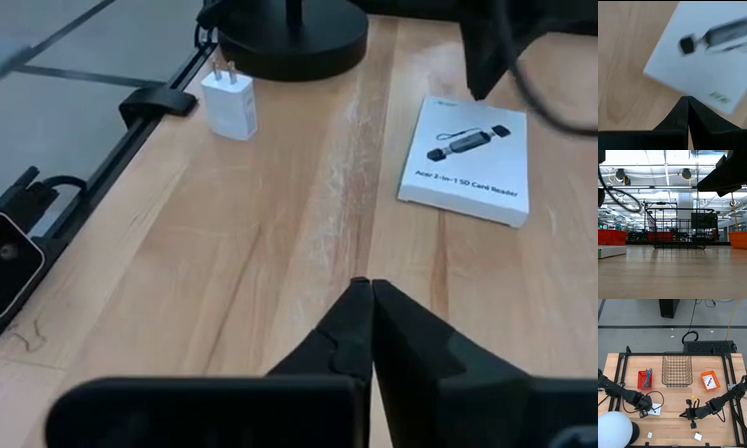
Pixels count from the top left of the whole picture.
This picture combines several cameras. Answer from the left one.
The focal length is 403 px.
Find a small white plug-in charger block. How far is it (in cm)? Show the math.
Pixel: (231, 102)
Endpoints: (204, 103), (254, 94)
Size in the image = sqrt((254 - 204)^2 + (103 - 94)^2) = 51 px
Actual size ≈ 3.8 cm
Depth = focal length * actual size / size in the image = 403 * 3.8 / 51 = 30.0 cm
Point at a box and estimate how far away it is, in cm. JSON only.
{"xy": [466, 162], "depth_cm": 28.3}
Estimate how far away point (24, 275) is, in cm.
21.2
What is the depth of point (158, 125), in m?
0.326
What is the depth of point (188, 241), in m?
0.248
